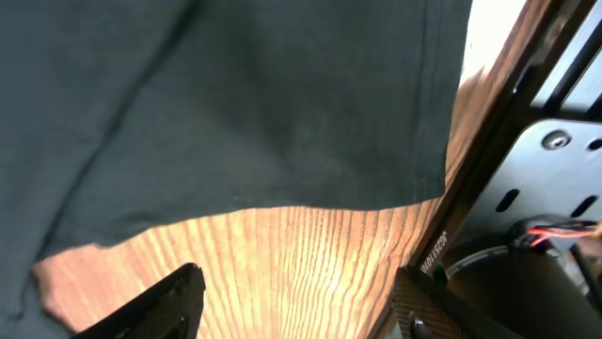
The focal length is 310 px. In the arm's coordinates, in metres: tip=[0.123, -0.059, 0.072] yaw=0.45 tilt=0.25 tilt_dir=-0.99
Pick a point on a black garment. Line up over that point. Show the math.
Black garment: pixel (193, 108)
Where the gripper would land: (293, 138)
Gap right in the image ≈ -0.048 m
Gap up in the image ≈ 0.018 m
Image right, in the arm's axes = (cos(yaw), sin(yaw)) = (cos(0.45), sin(0.45)) = (0.900, 0.435)
Image up, in the arm's axes = (-sin(yaw), cos(yaw)) = (-0.435, 0.900)
Move = gap right * image right + gap up * image up = -0.048 * (0.900, 0.435) + 0.018 * (-0.435, 0.900) = (-0.051, -0.005) m
New position = tip + move = (0.123, -0.059) + (-0.051, -0.005) = (0.072, -0.064) m
Length of the move = sqrt((-0.051)^2 + (-0.005)^2) = 0.051 m
Lined up already (within 0.02 m)? 0.051 >= 0.02, so no
